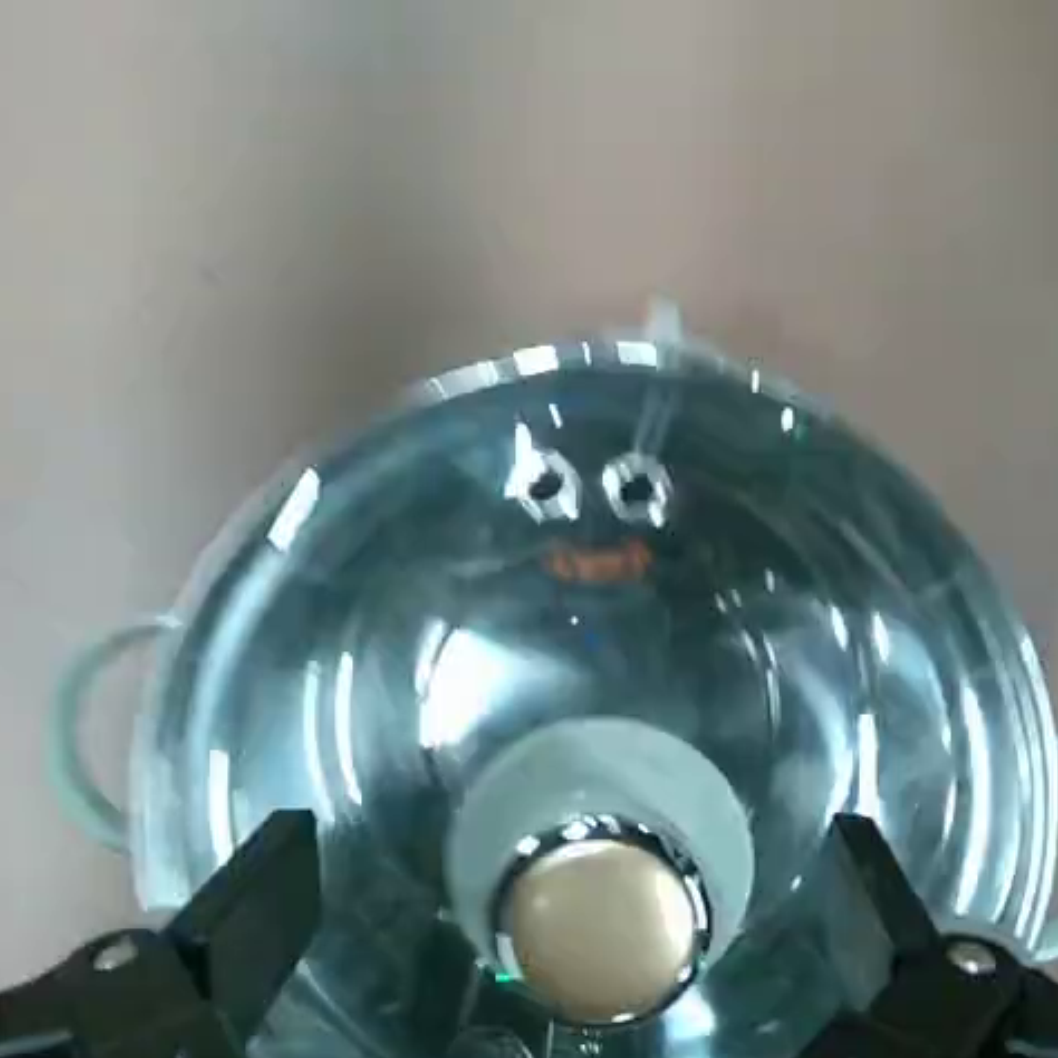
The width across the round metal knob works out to 0.034 m.
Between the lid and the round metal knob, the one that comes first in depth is the round metal knob.
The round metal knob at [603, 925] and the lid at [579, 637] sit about 0.096 m from each other.
